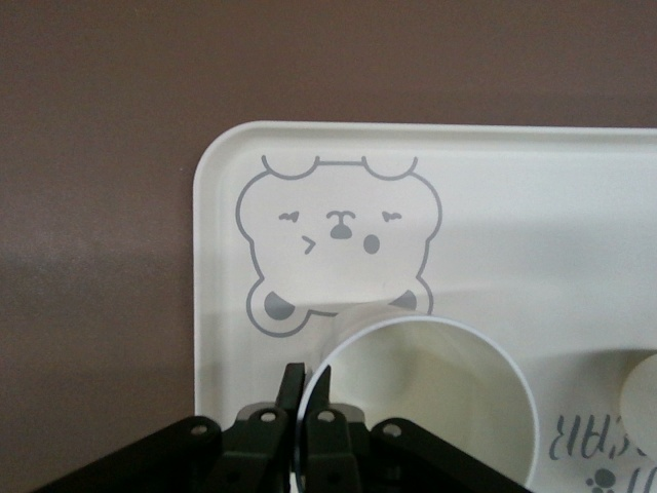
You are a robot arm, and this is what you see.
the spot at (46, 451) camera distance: 0.19m
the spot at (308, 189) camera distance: 0.20m
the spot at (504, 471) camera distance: 0.14m
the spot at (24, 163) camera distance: 0.19m
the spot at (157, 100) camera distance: 0.20m
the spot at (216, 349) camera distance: 0.20m
